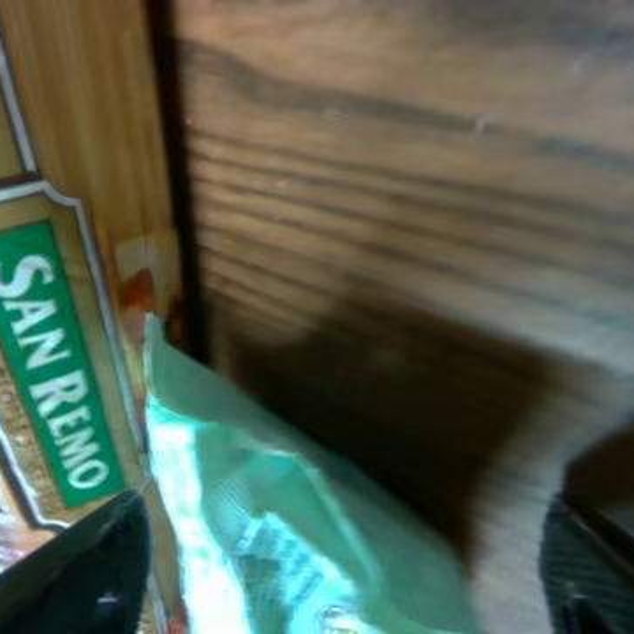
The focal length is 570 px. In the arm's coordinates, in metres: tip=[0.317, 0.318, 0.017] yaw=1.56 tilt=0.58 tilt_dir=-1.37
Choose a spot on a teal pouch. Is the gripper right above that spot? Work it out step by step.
Teal pouch: pixel (310, 557)
Spot straight below the gripper: (342, 524)
Offset right in the image ≈ -0.001 m
Offset up in the image ≈ -0.002 m
Image right, in the arm's axes = (cos(yaw), sin(yaw)) = (cos(1.56), sin(1.56)) = (0.011, 1.000)
Image up, in the arm's axes = (-sin(yaw), cos(yaw)) = (-1.000, 0.011)
Move = offset right * image right + offset up * image up = -0.001 * (0.011, 1.000) + (-0.002) * (-1.000, 0.011) = (0.002, -0.001) m
Goal = tip + move = (0.317, 0.318) + (0.002, -0.001) = (0.319, 0.317) m
Length of the move = sqrt(0.002^2 + (-0.001)^2) = 0.002 m
Lined up (within 0.02 m)? 0.002 < 0.02, so yes
